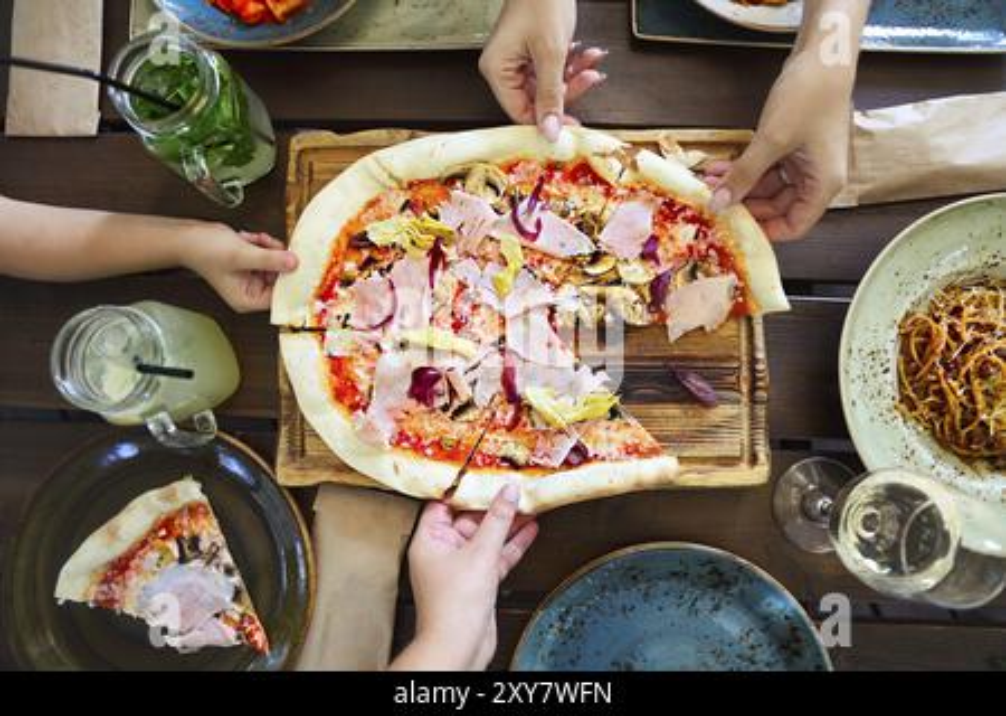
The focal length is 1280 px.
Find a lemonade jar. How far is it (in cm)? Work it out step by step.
Pixel: (148, 368)
Edge pixels: (54, 345), (233, 390)
Size in pixels = √((233 − 54)² + (390 − 345)²) = 185 px
Real size ≈ 12.1 cm
Depth = focal length × real size ÷ size in pixels = 1280 × 12.1 ÷ 185 = 83.7 cm
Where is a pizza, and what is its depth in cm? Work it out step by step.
Pixel: (501, 307)
Edge pixels: (287, 370), (765, 240)
Size in pixels = √((765 − 287)² + (370 − 240)²) = 495 px
Real size ≈ 35.2 cm
Depth = focal length × real size ÷ size in pixels = 1280 × 35.2 ÷ 495 = 91.0 cm
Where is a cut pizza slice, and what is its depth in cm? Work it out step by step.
Pixel: (562, 455)
Edge pixels: (468, 462), (674, 457)
Size in pixels = √((674 − 468)² + (462 − 457)²) = 206 px
Real size ≈ 14.4 cm
Depth = focal length × real size ÷ size in pixels = 1280 × 14.4 ÷ 206 = 89.5 cm
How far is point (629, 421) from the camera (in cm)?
90.7
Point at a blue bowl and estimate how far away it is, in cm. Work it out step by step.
Pixel: (671, 618)
Edge pixels: (533, 618), (810, 620)
Size in pixels = √((810 − 533)² + (620 − 618)²) = 277 px
Real size ≈ 19.2 cm
Depth = focal length × real size ÷ size in pixels = 1280 × 19.2 ÷ 277 = 88.7 cm
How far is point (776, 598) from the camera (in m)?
0.877
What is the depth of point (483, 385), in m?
0.911
